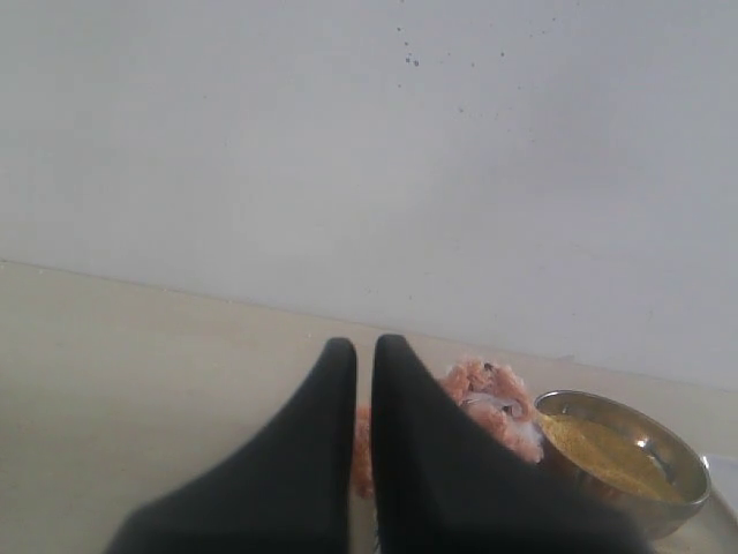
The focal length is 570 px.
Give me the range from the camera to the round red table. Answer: not in frame
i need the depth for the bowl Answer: 40.8 cm
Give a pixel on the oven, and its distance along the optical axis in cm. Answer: no oven visible
